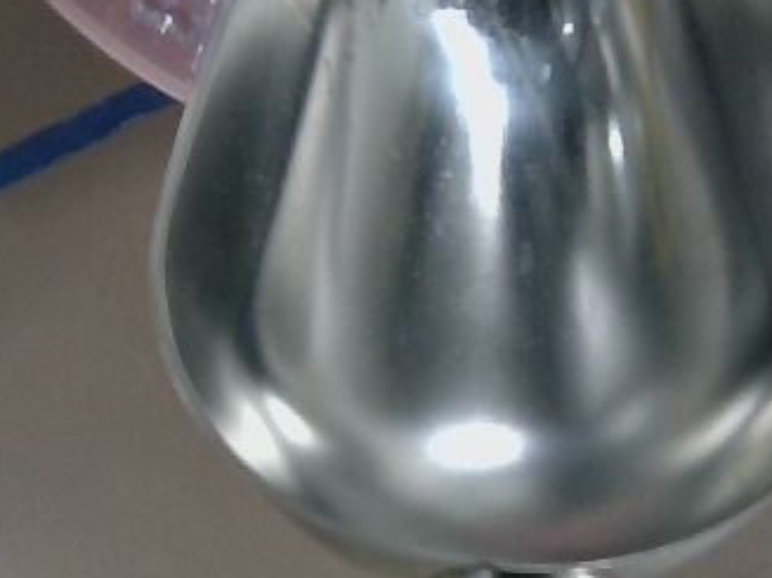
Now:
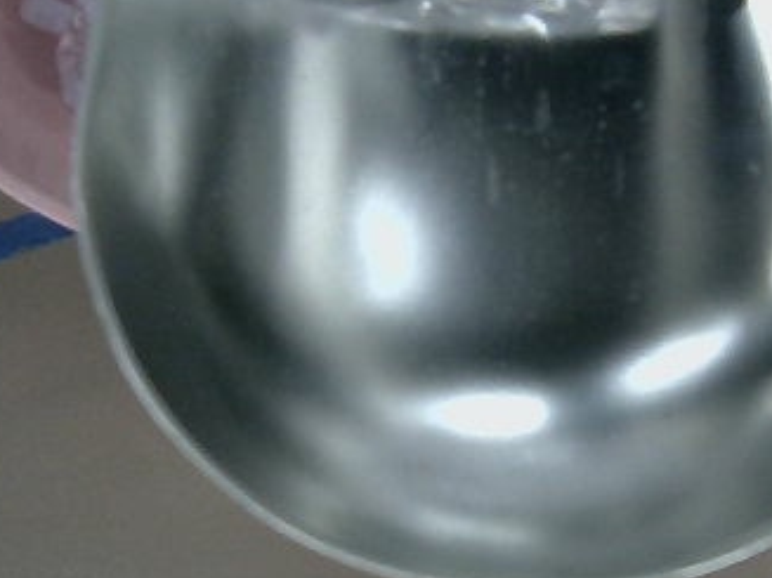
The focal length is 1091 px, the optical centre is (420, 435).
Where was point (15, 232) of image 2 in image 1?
[51, 141]
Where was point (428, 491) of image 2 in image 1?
moved
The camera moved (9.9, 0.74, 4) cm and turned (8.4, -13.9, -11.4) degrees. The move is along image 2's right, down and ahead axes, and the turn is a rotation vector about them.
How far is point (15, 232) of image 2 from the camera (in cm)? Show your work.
Same point in image 1: (51, 141)
Lens distortion: small
Without the rotation = (51, 141) rotated by (-8.4, 13.9, 11.4) degrees = (378, 279)
Disparity in x = 378 - 15 = 363 px
Pixels from centre = 378 - 420 = -42 px
Depth = (focal length * move right - pixels from centre * move ahead) / disparity = (1091 * 9.9 - (-42) * 4) / 363 = (10800.9 - (-168)) / 363 = 10968.9 / 363 = 30.2 cm
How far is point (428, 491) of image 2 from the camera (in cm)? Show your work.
Same point in image 1: it moved, so can't triangulate
Depth ~ 15.4 cm
